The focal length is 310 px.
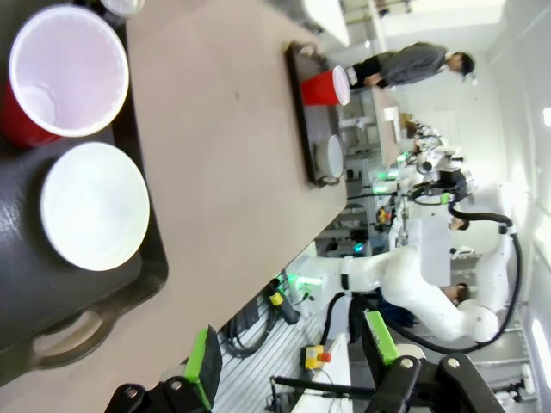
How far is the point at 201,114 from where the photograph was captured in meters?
0.450

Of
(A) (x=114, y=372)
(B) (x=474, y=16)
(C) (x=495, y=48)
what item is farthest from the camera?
(C) (x=495, y=48)

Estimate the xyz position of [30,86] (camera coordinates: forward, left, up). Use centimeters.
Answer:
(21.7, 23.6, 12.1)

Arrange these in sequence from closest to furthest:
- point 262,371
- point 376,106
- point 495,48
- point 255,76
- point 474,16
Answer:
point 255,76 < point 262,371 < point 376,106 < point 474,16 < point 495,48

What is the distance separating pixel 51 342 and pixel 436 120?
5.115m

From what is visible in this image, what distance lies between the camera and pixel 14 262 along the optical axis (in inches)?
8.23

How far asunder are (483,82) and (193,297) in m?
5.077

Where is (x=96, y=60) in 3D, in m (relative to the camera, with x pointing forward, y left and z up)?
(0.205, 0.145, 0.123)

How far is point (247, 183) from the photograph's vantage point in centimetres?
55.4

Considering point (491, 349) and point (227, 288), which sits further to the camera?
point (491, 349)

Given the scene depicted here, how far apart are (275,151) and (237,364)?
0.523m

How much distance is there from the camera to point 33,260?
0.227 m

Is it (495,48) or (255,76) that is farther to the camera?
(495,48)

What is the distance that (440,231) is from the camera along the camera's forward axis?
7.467ft

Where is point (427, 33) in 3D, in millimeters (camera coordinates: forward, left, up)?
(3228, -1958, 2295)

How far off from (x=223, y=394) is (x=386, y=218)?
216.4cm

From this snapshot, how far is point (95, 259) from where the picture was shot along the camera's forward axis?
25.1 cm

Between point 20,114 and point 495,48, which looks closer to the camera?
point 20,114

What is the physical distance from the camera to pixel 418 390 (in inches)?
3.33

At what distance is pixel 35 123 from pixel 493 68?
532.0 cm

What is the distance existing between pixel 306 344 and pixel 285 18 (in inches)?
41.71

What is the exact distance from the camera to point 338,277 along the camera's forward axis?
969 mm

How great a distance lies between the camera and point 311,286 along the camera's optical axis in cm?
98.9
